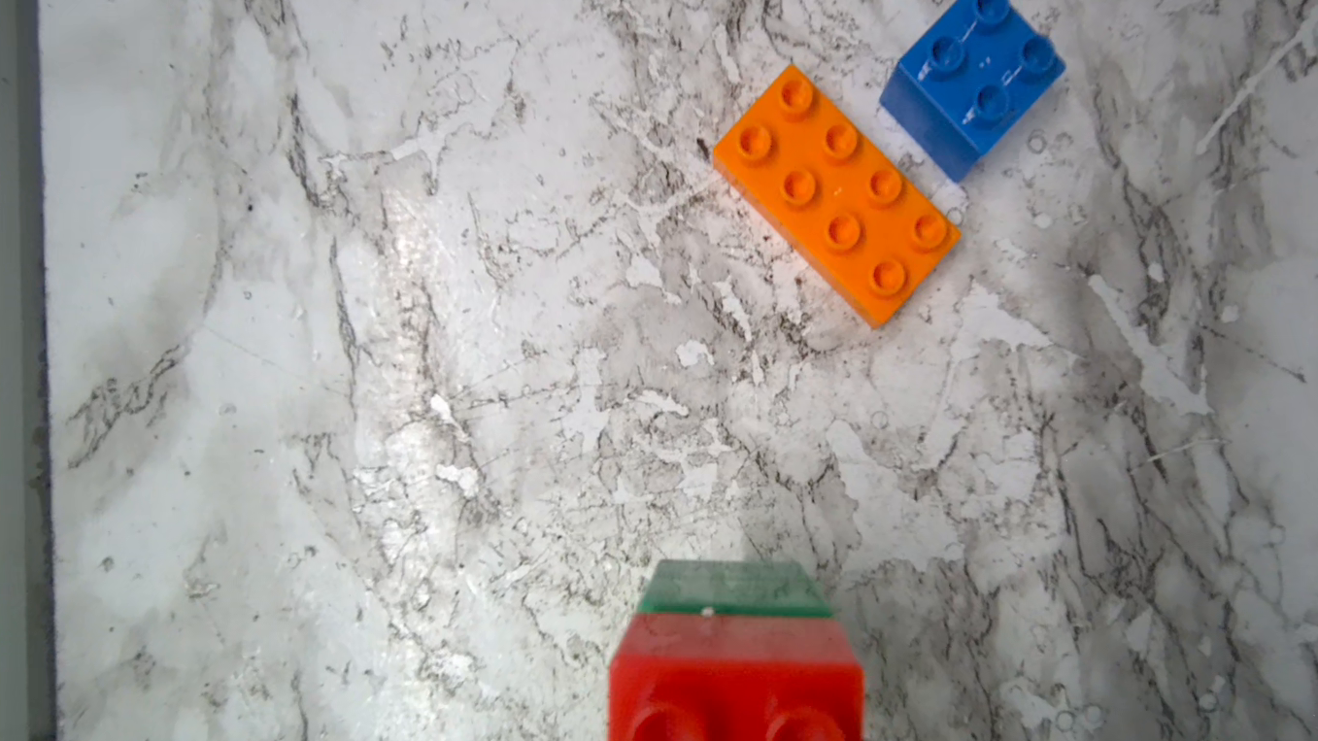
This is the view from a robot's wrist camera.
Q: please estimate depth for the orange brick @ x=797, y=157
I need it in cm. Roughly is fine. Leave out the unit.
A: 17
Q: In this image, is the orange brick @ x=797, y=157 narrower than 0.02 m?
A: nope
